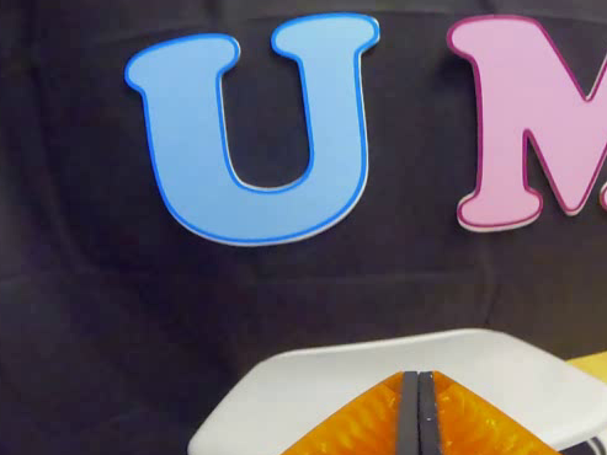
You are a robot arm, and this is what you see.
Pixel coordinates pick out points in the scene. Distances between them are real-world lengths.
est. distance pixel (506, 46) to pixel (571, 65): 9.6 centimeters
measured distance pixel (357, 70) to pixel (457, 236): 27.8 centimeters
pixel (506, 46) distance from viewpoint: 38.8 centimeters
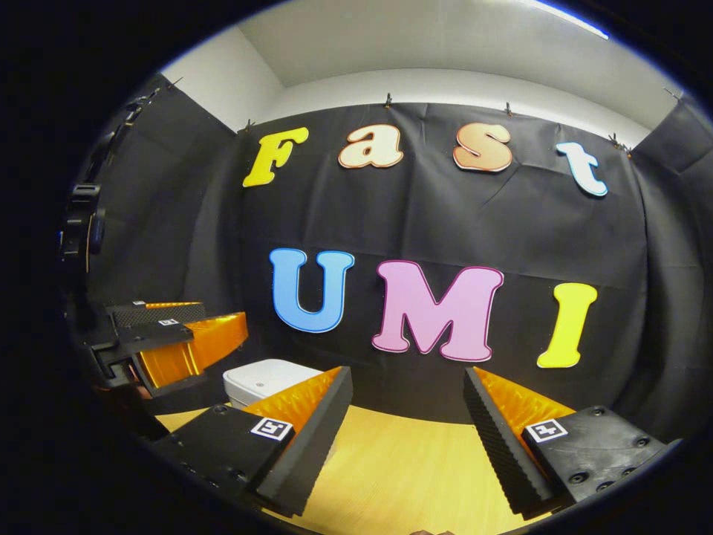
est. distance pixel (526, 296) to pixel (267, 355): 90.1 centimeters
measured distance pixel (329, 174) to pixel (229, 157): 64.0 centimeters
pixel (399, 264) distance from viewpoint: 67.2 centimeters
